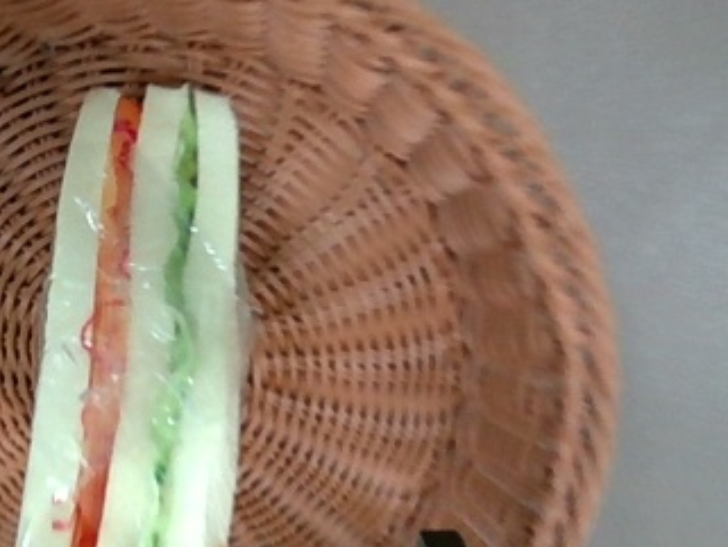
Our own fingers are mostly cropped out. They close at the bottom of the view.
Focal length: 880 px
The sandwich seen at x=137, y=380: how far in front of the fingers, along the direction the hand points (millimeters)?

58 mm

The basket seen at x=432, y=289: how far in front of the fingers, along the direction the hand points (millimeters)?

136 mm

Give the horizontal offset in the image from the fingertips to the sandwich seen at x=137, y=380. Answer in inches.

left by 0.9 in

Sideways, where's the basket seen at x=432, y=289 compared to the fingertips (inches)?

right by 2.5 in

